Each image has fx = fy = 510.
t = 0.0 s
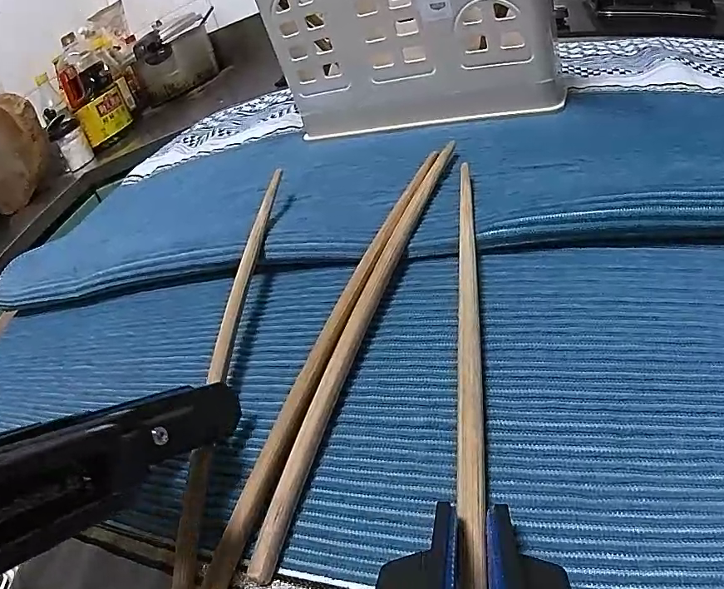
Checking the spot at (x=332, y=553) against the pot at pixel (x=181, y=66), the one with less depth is the spot at (x=332, y=553).
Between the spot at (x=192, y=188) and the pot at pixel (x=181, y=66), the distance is 0.876 m.
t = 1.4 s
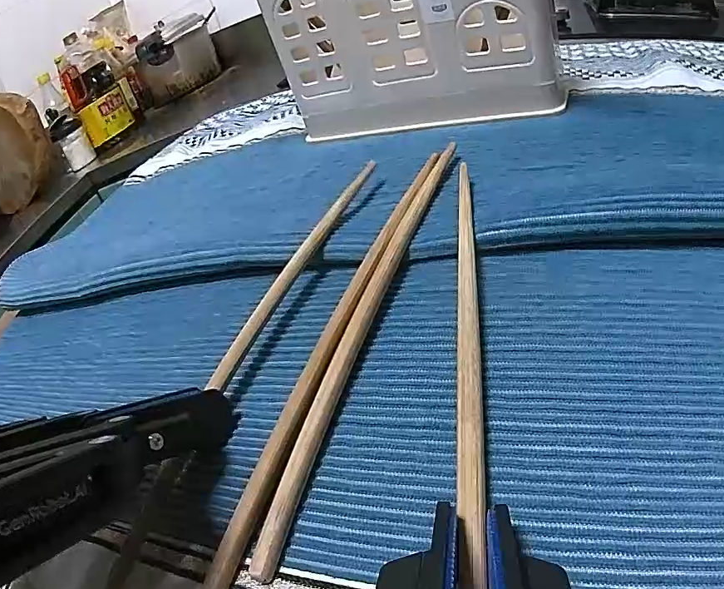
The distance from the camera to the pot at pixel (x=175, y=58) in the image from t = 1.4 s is 1.055 m.
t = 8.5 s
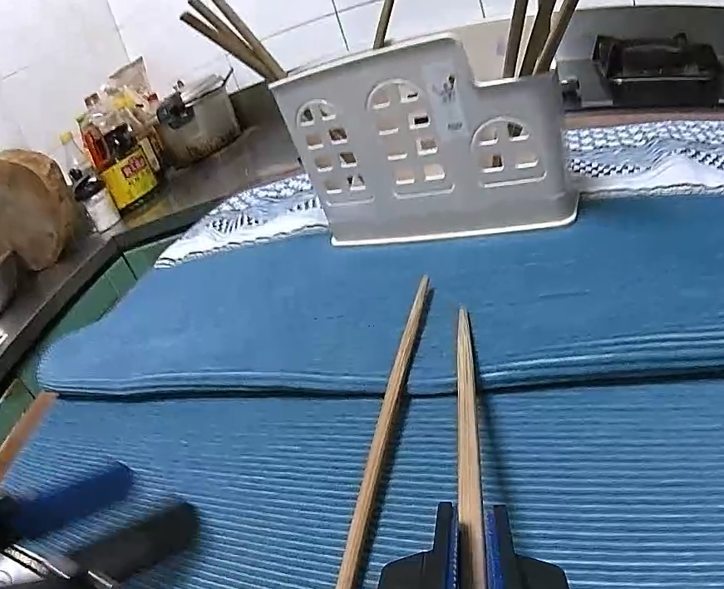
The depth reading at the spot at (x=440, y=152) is 0.325 m.
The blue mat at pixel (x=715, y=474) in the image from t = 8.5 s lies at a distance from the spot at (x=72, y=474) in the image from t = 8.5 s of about 0.388 m.
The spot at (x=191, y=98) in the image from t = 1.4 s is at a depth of 1.055 m.
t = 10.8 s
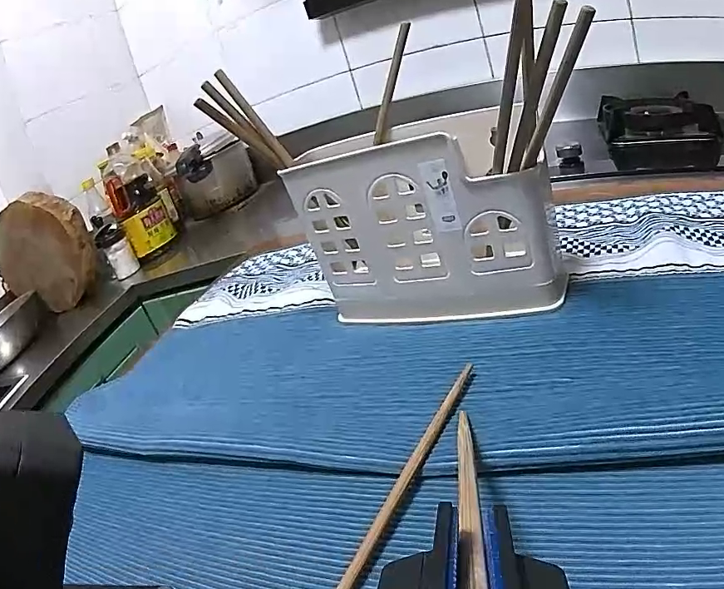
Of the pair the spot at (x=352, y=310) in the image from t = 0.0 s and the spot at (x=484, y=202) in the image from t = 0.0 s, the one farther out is the spot at (x=484, y=202) in the image from t = 0.0 s.
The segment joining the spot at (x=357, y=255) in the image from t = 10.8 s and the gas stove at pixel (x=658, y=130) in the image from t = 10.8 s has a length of 0.650 m.
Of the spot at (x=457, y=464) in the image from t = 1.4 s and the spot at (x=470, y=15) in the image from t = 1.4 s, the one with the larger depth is the spot at (x=470, y=15) in the image from t = 1.4 s.
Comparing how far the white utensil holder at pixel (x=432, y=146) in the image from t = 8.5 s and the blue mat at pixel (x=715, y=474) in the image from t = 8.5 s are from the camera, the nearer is the blue mat.
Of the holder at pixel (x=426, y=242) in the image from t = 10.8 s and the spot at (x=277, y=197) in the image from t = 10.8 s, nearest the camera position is the holder at pixel (x=426, y=242) in the image from t = 10.8 s.
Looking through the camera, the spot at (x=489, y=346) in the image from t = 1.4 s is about 0.169 m away.
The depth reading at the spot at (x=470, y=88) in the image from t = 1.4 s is 0.307 m.
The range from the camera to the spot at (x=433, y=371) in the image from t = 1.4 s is 0.169 m.
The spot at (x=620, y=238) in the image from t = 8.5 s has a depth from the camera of 0.292 m.
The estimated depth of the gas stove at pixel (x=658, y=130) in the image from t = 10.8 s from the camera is 0.735 m.
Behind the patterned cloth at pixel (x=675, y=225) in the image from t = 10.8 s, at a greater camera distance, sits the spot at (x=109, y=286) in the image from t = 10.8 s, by 0.704 m.
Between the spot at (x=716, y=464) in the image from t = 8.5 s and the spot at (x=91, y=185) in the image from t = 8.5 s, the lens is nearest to the spot at (x=716, y=464) in the image from t = 8.5 s.
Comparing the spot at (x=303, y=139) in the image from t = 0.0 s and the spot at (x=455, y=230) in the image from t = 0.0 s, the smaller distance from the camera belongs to the spot at (x=455, y=230) in the image from t = 0.0 s.
